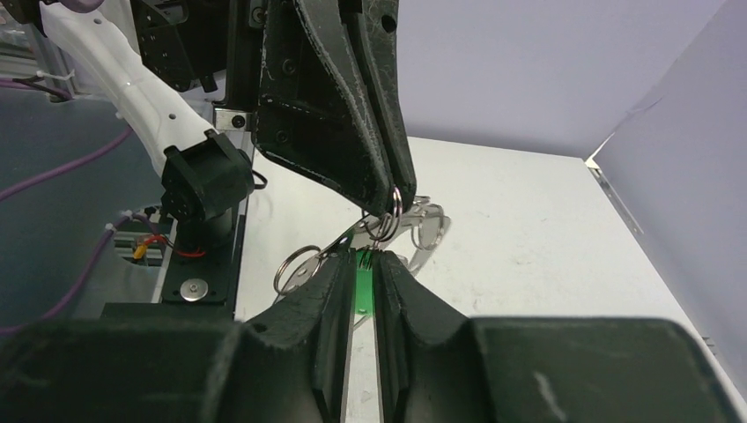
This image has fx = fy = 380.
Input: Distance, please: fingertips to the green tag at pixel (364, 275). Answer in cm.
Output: 0.8 centimeters
